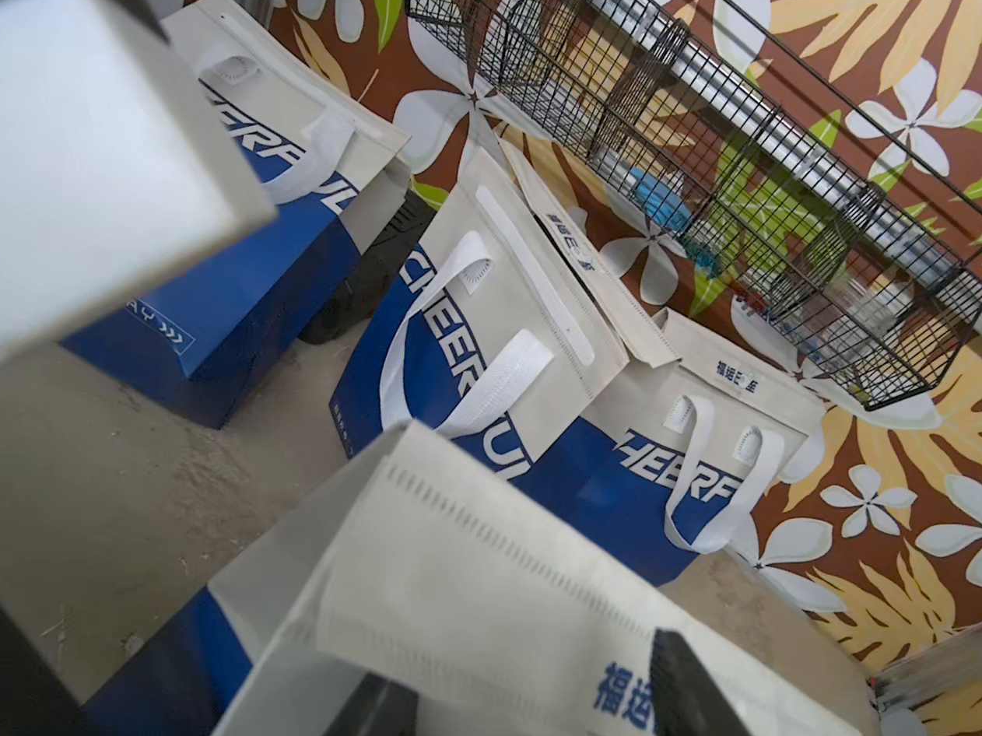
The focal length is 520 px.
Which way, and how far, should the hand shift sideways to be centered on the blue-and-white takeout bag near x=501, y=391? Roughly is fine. Left: 0.02 metres.
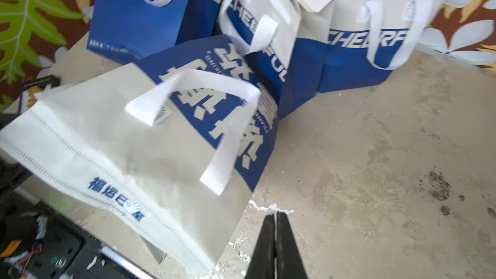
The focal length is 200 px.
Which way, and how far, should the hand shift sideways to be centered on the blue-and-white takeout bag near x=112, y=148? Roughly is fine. Left: 0.13 metres.
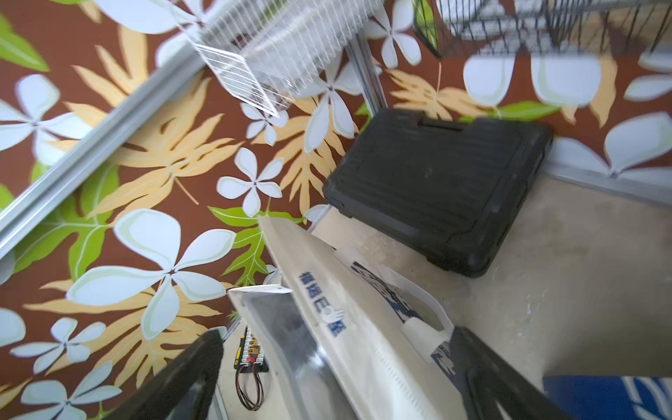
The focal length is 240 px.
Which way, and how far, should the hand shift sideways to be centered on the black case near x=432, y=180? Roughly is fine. Right: 0.18 metres.
